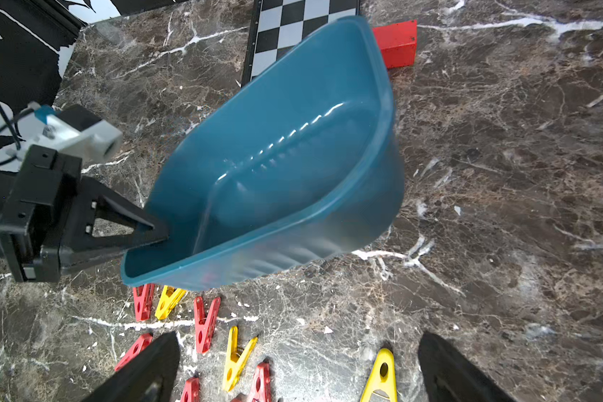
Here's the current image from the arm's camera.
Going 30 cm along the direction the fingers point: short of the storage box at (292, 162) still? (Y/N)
N

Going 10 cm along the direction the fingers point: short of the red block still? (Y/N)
Y

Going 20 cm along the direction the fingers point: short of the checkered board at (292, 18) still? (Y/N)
Y

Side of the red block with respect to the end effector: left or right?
Right for the red block.

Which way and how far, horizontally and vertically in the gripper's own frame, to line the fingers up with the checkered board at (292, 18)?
Move the gripper 0.9 cm left and 14.9 cm up.

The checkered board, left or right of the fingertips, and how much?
Close to 0.9 cm left.

